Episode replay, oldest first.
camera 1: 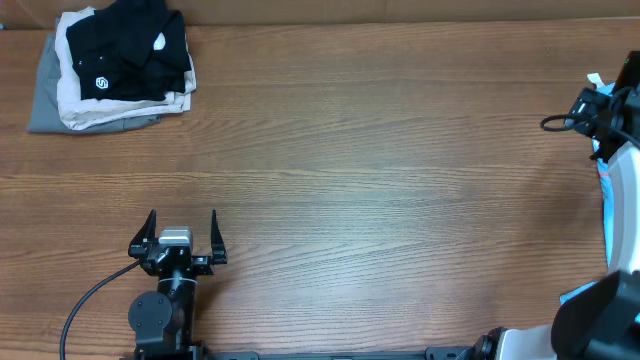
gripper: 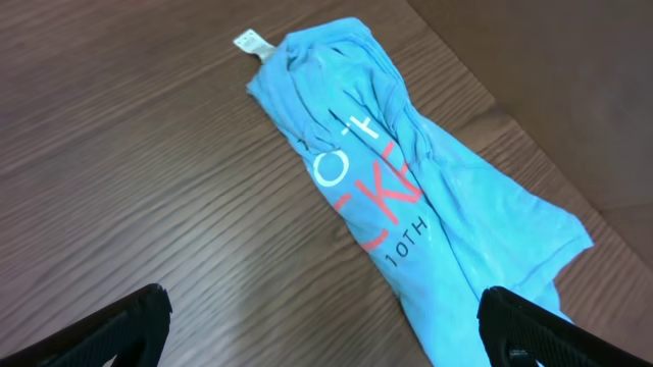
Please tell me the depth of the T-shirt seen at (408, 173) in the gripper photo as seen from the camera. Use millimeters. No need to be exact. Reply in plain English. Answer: The camera sees the T-shirt seen at (408, 173) in the gripper photo at a depth of 329 millimeters.
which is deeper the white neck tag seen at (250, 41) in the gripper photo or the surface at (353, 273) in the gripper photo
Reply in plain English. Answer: From the camera's viewpoint, the farther of the white neck tag seen at (250, 41) in the gripper photo and the surface at (353, 273) in the gripper photo is the white neck tag seen at (250, 41) in the gripper photo.
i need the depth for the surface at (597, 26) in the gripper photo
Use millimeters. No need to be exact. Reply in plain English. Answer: The camera is separated from the surface at (597, 26) in the gripper photo by 271 millimeters.
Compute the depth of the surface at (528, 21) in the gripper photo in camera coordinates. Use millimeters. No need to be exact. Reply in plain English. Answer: The depth of the surface at (528, 21) in the gripper photo is 310 millimeters.
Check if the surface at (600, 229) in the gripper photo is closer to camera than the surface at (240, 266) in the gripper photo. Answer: No
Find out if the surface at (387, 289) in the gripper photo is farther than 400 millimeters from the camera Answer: No
